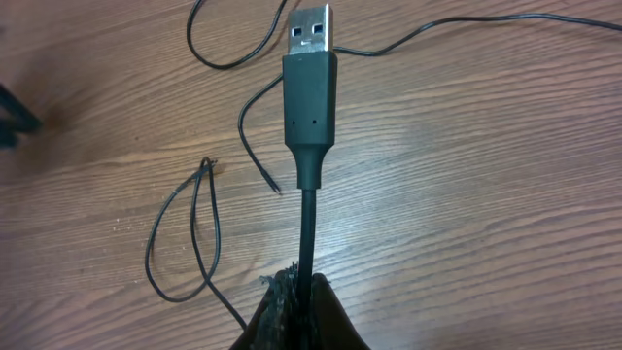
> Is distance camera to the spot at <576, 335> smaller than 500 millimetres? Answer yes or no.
yes
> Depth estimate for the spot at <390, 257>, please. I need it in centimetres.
33 centimetres
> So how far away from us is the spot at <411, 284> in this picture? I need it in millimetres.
320 millimetres
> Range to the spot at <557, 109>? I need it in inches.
13 inches
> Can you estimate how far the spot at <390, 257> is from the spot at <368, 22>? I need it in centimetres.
29 centimetres
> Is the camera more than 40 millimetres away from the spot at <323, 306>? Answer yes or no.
yes
